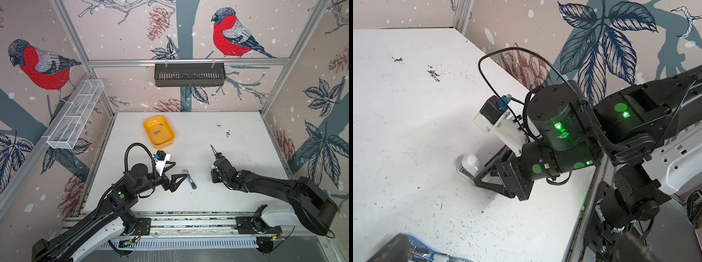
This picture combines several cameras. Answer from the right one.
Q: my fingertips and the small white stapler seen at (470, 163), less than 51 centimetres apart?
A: yes
